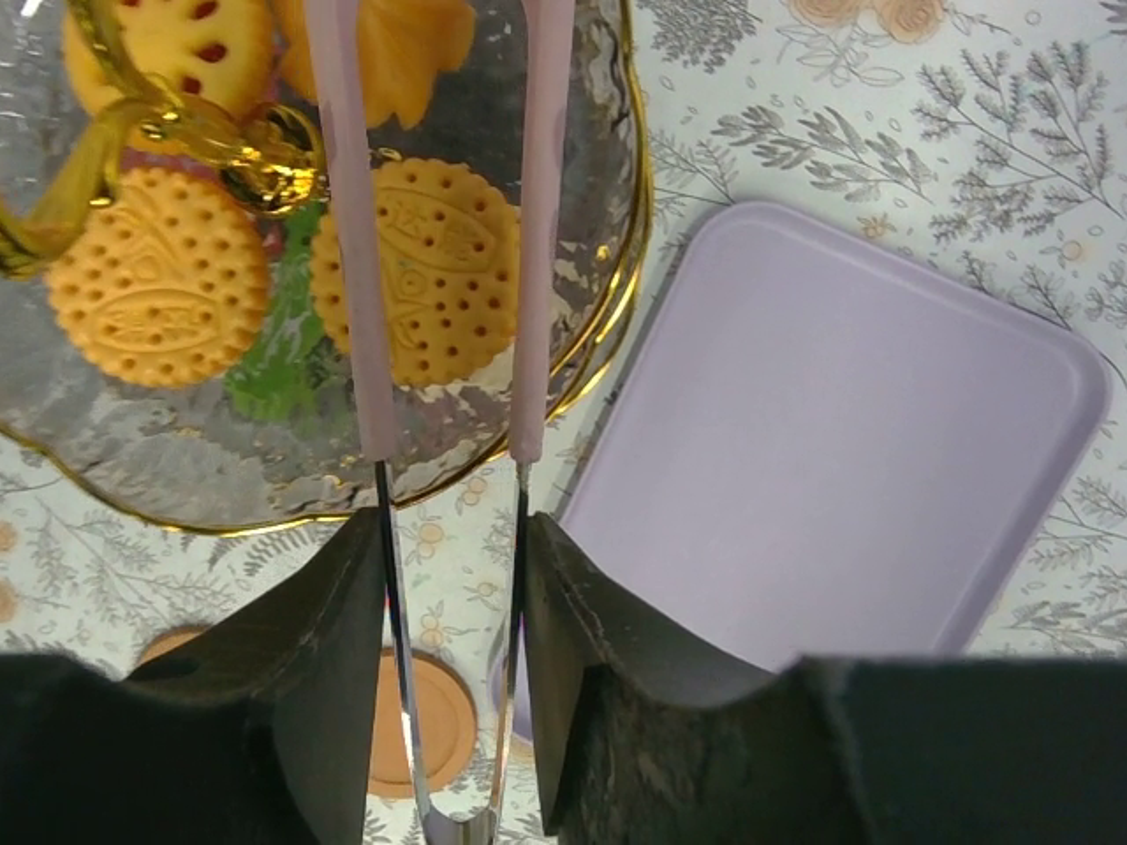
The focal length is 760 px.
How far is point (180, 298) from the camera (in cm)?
16.4
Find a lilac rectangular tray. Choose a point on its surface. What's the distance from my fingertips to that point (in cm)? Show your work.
Where the fingertips would meet: at (453, 525), depth ≈ 14.9 cm
Lilac rectangular tray: at (858, 414), depth ≈ 38.6 cm
Ahead = object depth - fingertip depth = 38.6 - 14.9 = 23.7 cm
Right of the fingertips ≈ 20.5 cm
Down from the fingertips ≈ -2.7 cm
Distance = √(ahead² + right² + down²) = √(23.7² + 20.5² + (-2.7)²) = 31.5 cm
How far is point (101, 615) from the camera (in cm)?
43.4
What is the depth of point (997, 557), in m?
0.393
